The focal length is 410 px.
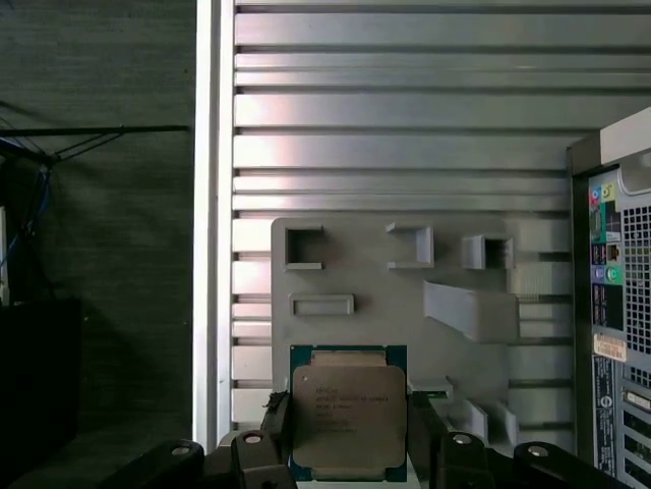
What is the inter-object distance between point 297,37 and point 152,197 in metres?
0.981

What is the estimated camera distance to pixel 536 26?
0.386 m

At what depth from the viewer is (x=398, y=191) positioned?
382 mm

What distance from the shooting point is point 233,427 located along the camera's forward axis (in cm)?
37.9

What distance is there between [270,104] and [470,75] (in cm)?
19.4

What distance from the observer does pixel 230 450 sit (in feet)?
0.362

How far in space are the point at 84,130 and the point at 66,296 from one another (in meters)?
0.507

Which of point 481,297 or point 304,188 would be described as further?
point 304,188

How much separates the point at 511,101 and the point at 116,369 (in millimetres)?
1250

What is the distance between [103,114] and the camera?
1.249m

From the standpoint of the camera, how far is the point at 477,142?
0.383 metres

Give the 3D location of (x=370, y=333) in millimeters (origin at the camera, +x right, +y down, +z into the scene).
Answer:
(43, 78, 372)

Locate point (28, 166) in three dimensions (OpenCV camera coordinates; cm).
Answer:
(-88.1, -24.5, 119.4)

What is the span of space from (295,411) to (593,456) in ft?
1.152

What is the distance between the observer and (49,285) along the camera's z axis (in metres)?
1.199

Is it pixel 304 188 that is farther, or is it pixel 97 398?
pixel 97 398

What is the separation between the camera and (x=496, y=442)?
33.9 cm

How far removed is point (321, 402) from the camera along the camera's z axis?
0.152 m

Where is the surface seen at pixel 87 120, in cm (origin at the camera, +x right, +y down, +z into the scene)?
(-73.6, -39.9, 124.9)

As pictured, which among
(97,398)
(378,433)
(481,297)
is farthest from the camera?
(97,398)

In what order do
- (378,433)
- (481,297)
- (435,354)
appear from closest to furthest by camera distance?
1. (378,433)
2. (481,297)
3. (435,354)

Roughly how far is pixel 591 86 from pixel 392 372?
0.384m

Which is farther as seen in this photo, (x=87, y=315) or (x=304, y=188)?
(x=87, y=315)
